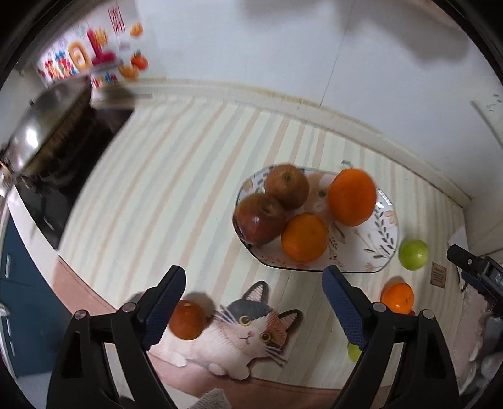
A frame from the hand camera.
In the picture, if the dark orange tangerine at <188, 319> slid a little to the left, would the sideways gap between the dark orange tangerine at <188, 319> and the smaller orange at <304, 235> widen?
Yes

To pass between the big orange at <352, 196> and the dark orange tangerine at <188, 319> without going around either, which side of the big orange at <352, 196> should the fingers skim past, left or right?
Left

Scanning this photo from top to bottom, which of the smaller orange at <304, 235> or the dark orange tangerine at <188, 319> do you reach last?
The dark orange tangerine

